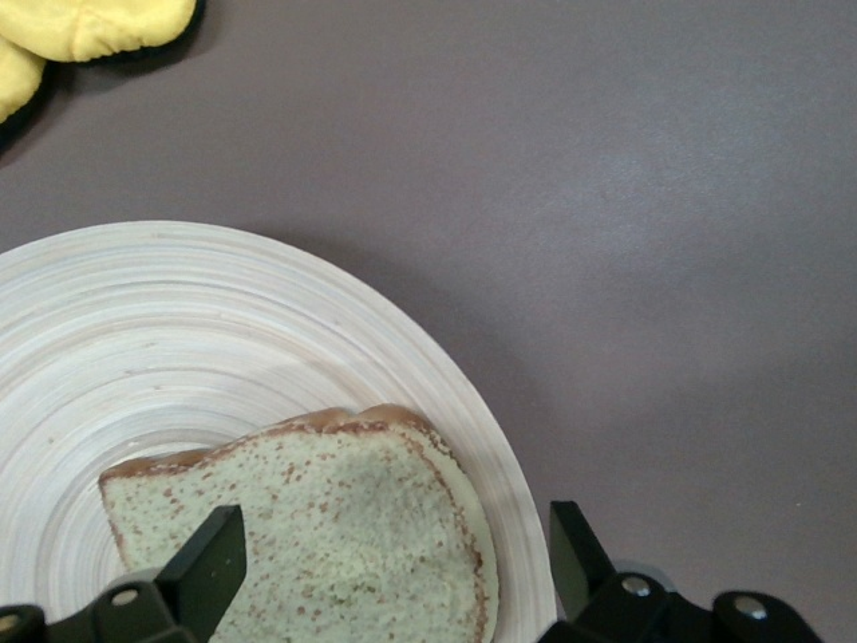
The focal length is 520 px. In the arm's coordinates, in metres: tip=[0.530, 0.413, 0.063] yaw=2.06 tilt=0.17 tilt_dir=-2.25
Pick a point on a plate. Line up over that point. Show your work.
Plate: pixel (156, 335)
Where the gripper would land: (404, 495)
Gap right in the image ≈ -0.101 m
Gap up in the image ≈ 0.058 m
Image right, in the arm's axes = (cos(yaw), sin(yaw)) = (cos(2.06), sin(2.06)) = (-0.470, 0.883)
Image up, in the arm's axes = (-sin(yaw), cos(yaw)) = (-0.883, -0.470)
Move = gap right × image right + gap up × image up = -0.101 × (-0.470, 0.883) + 0.058 × (-0.883, -0.470) = (-0.004, -0.116) m
New position = tip + move = (0.530, 0.413) + (-0.004, -0.116) = (0.526, 0.297) m
Distance to move = √((-0.004)² + (-0.116)²) = 0.116 m
Lined up before the move (within 0.02 m)? 0.116 ≥ 0.02, so no
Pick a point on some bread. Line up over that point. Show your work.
Bread: pixel (370, 548)
Where the gripper would land: (404, 495)
Gap right in the image ≈ -0.013 m
Gap up in the image ≈ -0.019 m
Image right, in the arm's axes = (cos(yaw), sin(yaw)) = (cos(2.06), sin(2.06)) = (-0.470, 0.883)
Image up, in the arm's axes = (-sin(yaw), cos(yaw)) = (-0.883, -0.470)
Move = gap right × image right + gap up × image up = -0.013 × (-0.470, 0.883) + (-0.019) × (-0.883, -0.470) = (0.023, -0.003) m
New position = tip + move = (0.530, 0.413) + (0.023, -0.003) = (0.553, 0.410) m
Distance to move = √(0.023² + (-0.003)²) = 0.023 m
Lined up before the move (within 0.02 m)? 0.023 ≥ 0.02, so no
